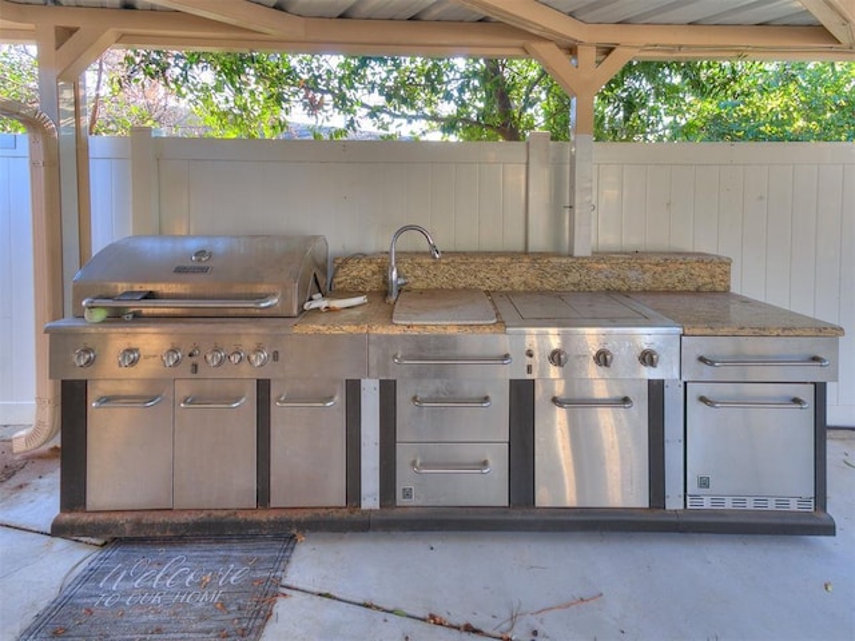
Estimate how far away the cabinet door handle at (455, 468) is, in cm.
213.5
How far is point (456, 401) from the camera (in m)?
2.115
